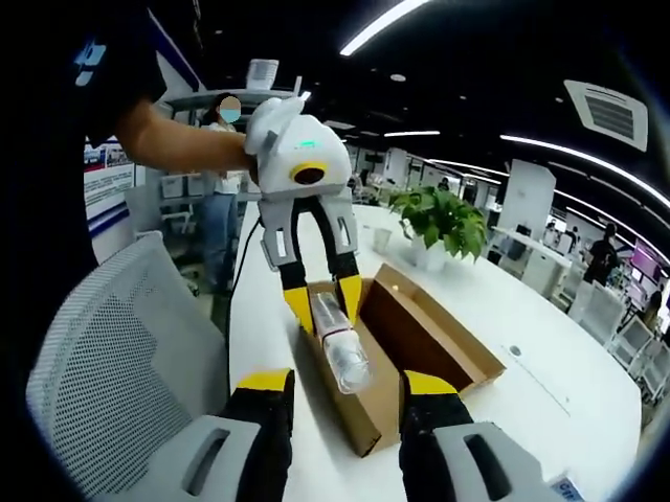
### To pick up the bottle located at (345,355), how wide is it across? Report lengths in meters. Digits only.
0.027

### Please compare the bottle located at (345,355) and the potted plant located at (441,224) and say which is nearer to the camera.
bottle

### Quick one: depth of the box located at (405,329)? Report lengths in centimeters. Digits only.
35.8

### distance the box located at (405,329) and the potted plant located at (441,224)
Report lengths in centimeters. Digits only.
42.9

